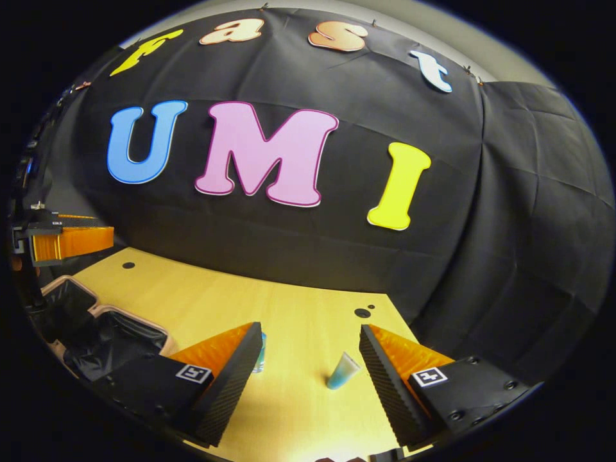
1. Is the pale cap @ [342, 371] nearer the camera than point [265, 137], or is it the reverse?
The pale cap @ [342, 371].
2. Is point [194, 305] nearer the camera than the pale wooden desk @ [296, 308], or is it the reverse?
Point [194, 305].
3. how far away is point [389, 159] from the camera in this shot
55.1 centimeters.
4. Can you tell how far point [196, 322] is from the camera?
41.9 centimeters.
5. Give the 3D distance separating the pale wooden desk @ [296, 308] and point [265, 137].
56.6 centimeters.
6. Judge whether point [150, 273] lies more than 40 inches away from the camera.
No.
